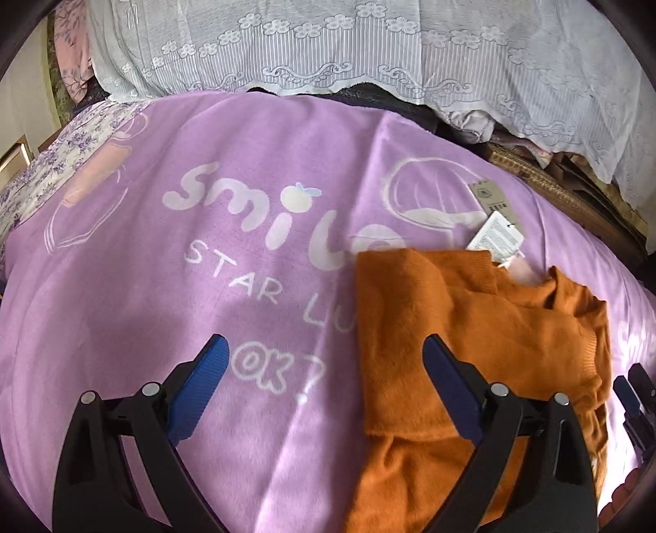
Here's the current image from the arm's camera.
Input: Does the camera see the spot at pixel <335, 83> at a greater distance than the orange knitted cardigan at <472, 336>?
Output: yes
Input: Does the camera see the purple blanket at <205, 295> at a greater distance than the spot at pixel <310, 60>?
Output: no
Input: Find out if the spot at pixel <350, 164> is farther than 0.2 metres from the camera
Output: yes
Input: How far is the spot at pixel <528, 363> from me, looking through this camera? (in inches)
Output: about 5.4 inches
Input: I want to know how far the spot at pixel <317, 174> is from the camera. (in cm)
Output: about 24.7 centimetres
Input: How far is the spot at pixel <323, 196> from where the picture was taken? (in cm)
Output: about 23.3 centimetres
